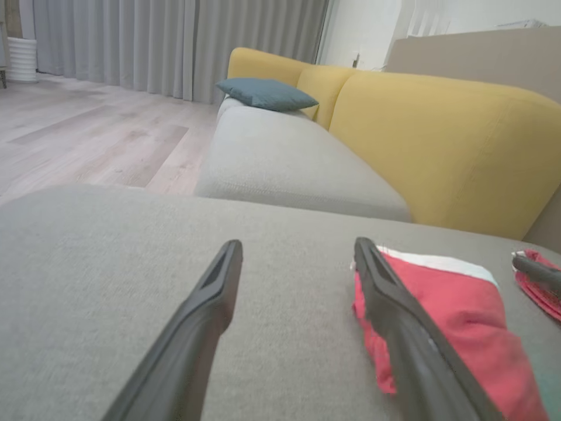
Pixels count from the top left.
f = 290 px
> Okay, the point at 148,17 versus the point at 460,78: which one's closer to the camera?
That would be the point at 460,78.
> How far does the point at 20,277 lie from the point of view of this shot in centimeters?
Depth: 25.8 cm.
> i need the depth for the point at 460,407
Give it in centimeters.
It's roughly 4.8 cm from the lens.
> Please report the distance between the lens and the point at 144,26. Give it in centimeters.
Its depth is about 319.6 cm.
